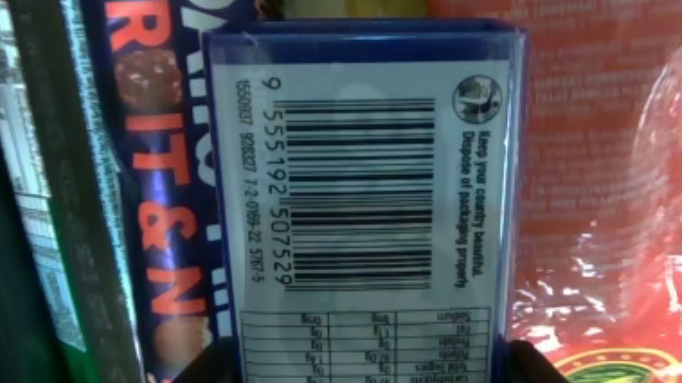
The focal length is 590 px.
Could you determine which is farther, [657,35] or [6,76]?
[6,76]

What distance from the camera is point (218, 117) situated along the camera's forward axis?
68mm

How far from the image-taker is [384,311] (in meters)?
0.075

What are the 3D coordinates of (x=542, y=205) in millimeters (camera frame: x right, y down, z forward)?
(33, 2, 93)

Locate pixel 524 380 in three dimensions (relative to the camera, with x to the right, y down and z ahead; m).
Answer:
(0.025, 0.025, 0.078)

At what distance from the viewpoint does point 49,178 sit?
0.345 ft

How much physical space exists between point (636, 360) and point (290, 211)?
0.240 feet

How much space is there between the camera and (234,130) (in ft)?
0.223

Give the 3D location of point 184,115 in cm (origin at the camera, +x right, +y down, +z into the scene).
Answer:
(-2.6, -1.3, 9.7)

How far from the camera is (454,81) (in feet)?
0.214

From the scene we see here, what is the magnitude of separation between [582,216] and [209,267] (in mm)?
64

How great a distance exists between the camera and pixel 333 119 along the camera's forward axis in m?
0.067

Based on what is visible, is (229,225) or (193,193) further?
(193,193)

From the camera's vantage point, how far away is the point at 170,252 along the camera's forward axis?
0.104m

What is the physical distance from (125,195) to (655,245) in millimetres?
89

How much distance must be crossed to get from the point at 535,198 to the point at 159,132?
0.205 feet

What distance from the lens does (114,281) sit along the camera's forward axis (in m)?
0.108

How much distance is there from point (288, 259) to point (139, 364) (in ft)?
0.186

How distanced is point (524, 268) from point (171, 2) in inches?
2.84

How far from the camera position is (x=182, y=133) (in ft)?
0.322

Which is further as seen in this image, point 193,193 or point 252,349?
point 193,193
